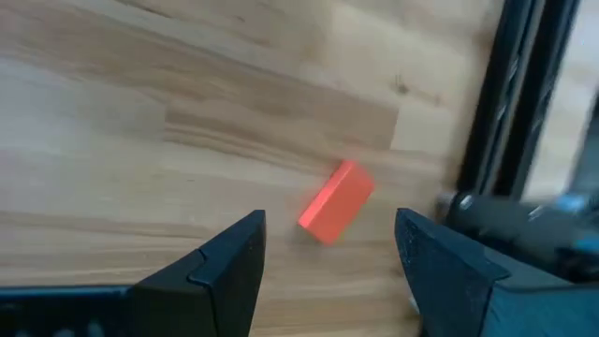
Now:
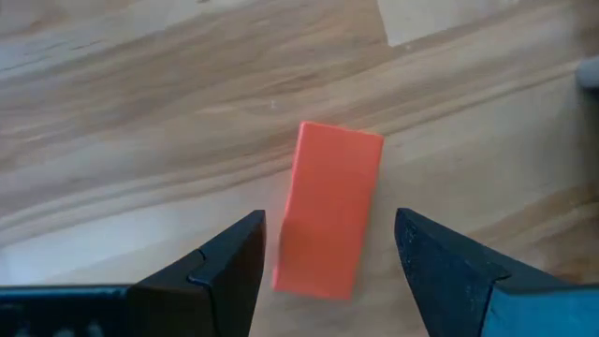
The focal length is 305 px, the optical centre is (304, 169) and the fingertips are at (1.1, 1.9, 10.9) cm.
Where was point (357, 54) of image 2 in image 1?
[378, 142]
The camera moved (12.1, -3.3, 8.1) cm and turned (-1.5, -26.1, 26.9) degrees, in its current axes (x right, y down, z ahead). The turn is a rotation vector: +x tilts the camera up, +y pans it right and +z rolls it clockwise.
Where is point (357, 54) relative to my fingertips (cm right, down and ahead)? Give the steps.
Match in image 1: (378, 142)
Lens distortion: small
Corrected for the turn = (378, 142) rotated by (1.5, 26.1, -26.9) degrees = (521, 51)
Disparity in x = 521 − 357 = 164 px
Pixels from centre = 521 − 304 = 217 px
Depth = (focal length × move right − pixels from centre × move ahead) ÷ disparity = (305 × 12.1 − 217 × 8.1) ÷ 164 = (3690.5 − 1757.7) ÷ 164 = 1932.8 ÷ 164 = 11.8 cm
Right of the camera = (x − centre x) × depth ÷ focal length = (357 − 304) × 11.8 ÷ 305 = 2.1 cm
Down from the camera = (y − centre y) × depth ÷ focal length = (54 − 169) × 11.8 ÷ 305 = -4.4 cm
Offset = (right, down, depth) − fingertips = (2.1, -4.4, 11.8) − (1.1, 1.9, 10.9) = (1.0, -6.3, 0.9) cm
Is that point where the fingertips would close? no
